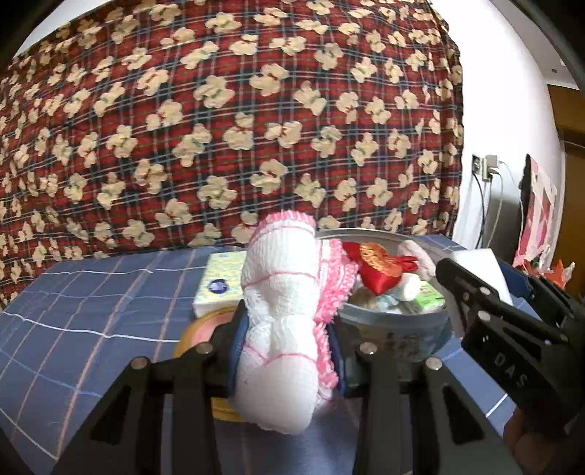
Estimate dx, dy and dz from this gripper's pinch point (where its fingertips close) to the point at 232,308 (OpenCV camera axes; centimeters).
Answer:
(-5.0, 2.0, 6.9)

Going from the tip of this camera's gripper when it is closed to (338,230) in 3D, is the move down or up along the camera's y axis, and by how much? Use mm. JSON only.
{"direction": "up", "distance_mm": 71}

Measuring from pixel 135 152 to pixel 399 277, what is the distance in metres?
0.495

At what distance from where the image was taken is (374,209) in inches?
21.06

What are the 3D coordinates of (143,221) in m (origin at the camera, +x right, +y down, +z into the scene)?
(-0.302, -0.060, 0.404)

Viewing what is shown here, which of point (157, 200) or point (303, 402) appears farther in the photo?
point (157, 200)

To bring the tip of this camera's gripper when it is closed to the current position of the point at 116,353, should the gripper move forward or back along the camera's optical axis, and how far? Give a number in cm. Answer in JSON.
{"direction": "forward", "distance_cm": 5.0}

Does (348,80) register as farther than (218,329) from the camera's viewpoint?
Yes

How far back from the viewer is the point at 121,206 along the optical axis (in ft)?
1.226

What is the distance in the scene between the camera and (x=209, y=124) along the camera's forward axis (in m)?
0.360

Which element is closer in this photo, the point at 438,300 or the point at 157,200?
the point at 438,300

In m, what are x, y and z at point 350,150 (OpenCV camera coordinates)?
(0.148, -0.230, 0.466)

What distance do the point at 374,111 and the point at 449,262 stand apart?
0.480m

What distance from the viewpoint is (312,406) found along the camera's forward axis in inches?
2.54

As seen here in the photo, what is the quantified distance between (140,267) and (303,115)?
453mm

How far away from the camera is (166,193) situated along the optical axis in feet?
1.298

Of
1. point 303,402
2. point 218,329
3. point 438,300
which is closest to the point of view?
point 303,402

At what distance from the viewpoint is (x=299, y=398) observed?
64mm

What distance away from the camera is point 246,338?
8.9cm

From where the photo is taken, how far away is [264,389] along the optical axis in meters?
0.067

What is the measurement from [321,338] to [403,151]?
568 millimetres

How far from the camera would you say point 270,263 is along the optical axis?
0.098 metres

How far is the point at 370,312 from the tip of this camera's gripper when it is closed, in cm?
8.6

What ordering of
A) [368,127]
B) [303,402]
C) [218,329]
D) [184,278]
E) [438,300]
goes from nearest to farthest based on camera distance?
[303,402]
[218,329]
[438,300]
[184,278]
[368,127]

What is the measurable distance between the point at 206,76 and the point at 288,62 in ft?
0.543

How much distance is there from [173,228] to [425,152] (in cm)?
68.2

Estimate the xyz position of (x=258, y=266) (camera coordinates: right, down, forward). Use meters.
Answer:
(-0.012, 0.008, 0.101)
